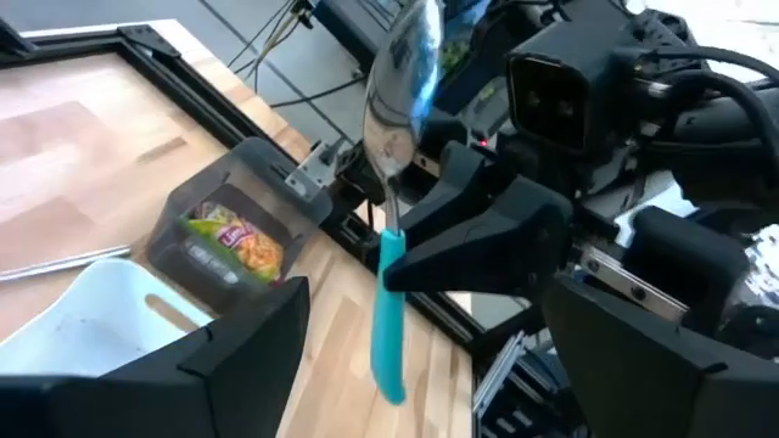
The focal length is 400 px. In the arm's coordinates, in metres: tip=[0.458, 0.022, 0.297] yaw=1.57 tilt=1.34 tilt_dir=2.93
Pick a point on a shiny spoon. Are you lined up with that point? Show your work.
Shiny spoon: pixel (404, 78)
Spot straight below the gripper: below the picture
Error right in the picture ≈ -0.029 m
Error up in the picture ≈ 0.070 m
Picture right, in the arm's axes = (cos(yaw), sin(yaw)) = (cos(1.57), sin(1.57)) = (0.001, 1.000)
Picture up, in the arm's axes = (-sin(yaw), cos(yaw)) = (-1.000, 0.001)
Move = error right · picture right + error up · picture up = -0.029 · (0.001, 1.000) + 0.070 · (-1.000, 0.001) = (-0.070, -0.029) m
Target = tip + move = (0.458, 0.022) + (-0.070, -0.029) = (0.388, -0.007) m
Length of the move = √((-0.070)² + (-0.029)²) = 0.076 m
Lined up (within 0.02 m)? 0.076 ≥ 0.02, so no
